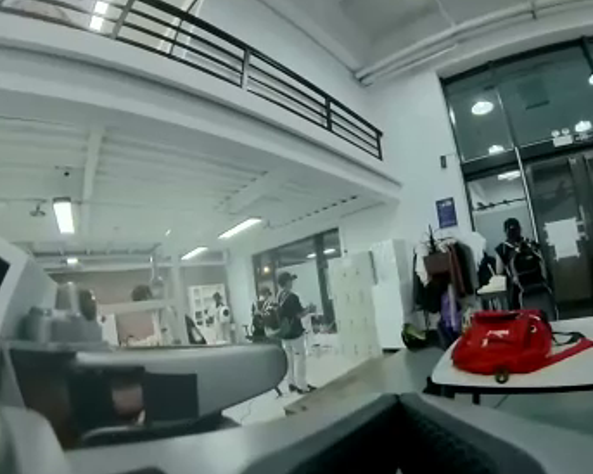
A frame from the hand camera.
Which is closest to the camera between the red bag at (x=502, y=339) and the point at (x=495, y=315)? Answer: The red bag at (x=502, y=339)
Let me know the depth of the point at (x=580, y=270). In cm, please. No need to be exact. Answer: Approximately 210 cm
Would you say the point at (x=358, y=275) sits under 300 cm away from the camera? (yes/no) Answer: No
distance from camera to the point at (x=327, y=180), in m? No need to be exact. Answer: Approximately 3.23 m
